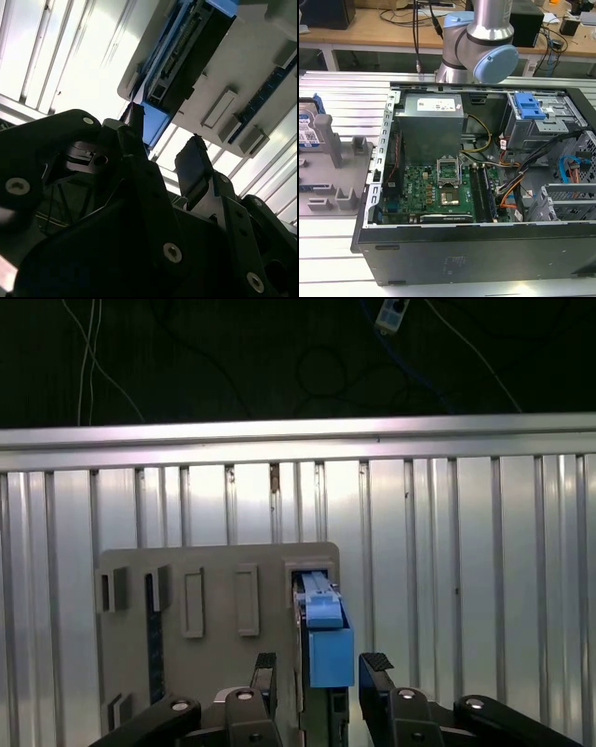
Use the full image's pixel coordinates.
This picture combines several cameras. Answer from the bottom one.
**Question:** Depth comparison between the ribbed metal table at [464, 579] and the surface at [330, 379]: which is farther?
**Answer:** The surface at [330, 379] is more distant.

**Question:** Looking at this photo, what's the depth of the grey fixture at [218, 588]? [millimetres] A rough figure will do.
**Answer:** About 319 millimeters.

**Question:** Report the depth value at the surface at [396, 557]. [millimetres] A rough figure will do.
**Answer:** Around 331 millimeters.

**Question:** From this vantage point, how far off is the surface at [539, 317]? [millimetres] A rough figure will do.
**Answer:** 1167 millimeters from the camera.

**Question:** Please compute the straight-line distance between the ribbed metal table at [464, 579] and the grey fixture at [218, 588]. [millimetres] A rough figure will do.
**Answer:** Somewhere around 220 millimeters.

